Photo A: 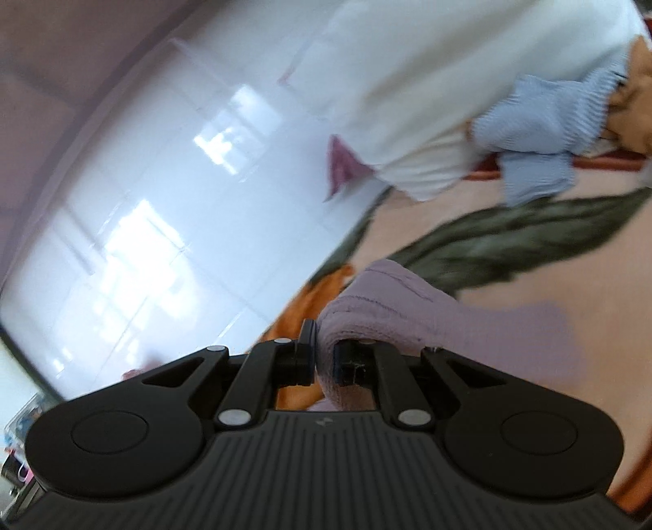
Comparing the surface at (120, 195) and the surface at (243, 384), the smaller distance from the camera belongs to the surface at (243, 384).
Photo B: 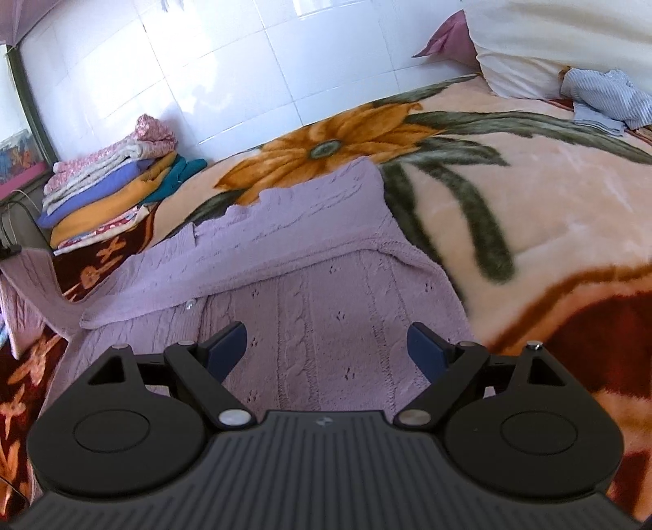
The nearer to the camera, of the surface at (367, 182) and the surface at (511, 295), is the surface at (511, 295).
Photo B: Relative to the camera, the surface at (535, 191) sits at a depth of twenty-five centimetres.
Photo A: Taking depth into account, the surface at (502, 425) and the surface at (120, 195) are one hundred one centimetres apart.
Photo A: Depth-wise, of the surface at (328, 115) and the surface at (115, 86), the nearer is the surface at (328, 115).
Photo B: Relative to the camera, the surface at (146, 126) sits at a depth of sixty-eight centimetres.
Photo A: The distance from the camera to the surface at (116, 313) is eighty-one centimetres.
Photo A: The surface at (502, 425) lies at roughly five centimetres from the camera.
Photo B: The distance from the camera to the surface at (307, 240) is twenty-eight centimetres.
